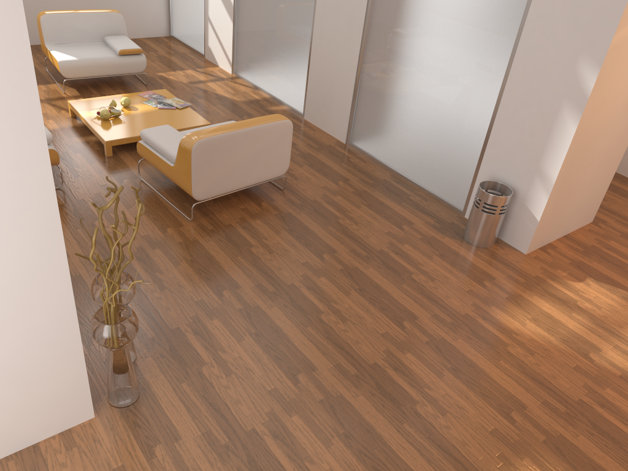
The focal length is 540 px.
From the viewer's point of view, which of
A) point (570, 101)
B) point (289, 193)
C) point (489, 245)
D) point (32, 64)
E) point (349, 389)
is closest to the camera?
point (32, 64)

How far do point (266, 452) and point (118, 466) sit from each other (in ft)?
2.11

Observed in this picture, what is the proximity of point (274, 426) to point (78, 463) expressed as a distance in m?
0.87

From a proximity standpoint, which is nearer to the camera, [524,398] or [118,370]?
[118,370]

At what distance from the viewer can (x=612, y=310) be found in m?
3.68

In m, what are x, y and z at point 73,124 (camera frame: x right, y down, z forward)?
(-2.28, -1.06, 5.16)

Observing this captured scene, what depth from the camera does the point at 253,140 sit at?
399 cm

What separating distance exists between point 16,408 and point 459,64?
12.0 ft

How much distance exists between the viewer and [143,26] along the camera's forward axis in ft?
25.3

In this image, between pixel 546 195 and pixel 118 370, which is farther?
pixel 546 195

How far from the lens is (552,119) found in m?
3.69

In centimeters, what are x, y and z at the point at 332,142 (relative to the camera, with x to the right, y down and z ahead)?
(18, -93, 547)

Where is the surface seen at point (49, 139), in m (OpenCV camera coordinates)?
(-1.94, -0.70, 3.99)

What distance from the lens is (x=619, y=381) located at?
3127 mm

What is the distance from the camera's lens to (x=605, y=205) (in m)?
4.98

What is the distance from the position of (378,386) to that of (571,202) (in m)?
2.32

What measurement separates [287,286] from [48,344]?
5.25 ft

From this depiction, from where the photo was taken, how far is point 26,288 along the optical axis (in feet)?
6.55

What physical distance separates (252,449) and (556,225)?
2967mm

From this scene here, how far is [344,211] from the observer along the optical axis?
437 centimetres

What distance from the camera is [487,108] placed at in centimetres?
409

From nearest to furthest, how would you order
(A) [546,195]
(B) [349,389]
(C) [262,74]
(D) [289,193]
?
(B) [349,389], (A) [546,195], (D) [289,193], (C) [262,74]

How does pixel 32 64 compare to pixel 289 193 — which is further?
pixel 289 193
